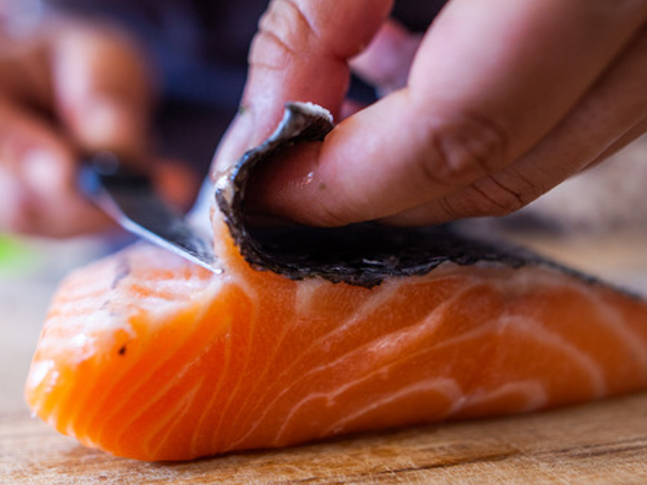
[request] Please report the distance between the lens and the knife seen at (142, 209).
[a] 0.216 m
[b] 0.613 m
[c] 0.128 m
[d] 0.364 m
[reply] [a] 0.216 m
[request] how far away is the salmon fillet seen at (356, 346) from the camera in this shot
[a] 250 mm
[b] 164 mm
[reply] [b] 164 mm
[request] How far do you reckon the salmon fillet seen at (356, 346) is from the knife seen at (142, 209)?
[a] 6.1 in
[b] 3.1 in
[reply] [b] 3.1 in
